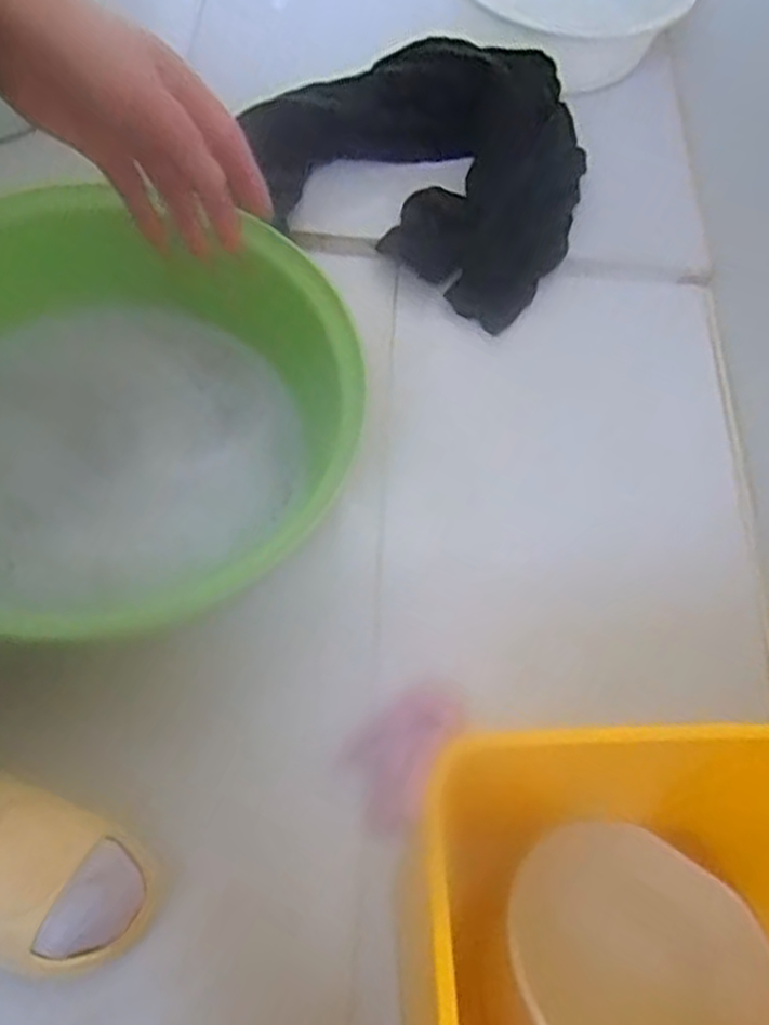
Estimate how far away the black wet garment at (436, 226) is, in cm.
79.2
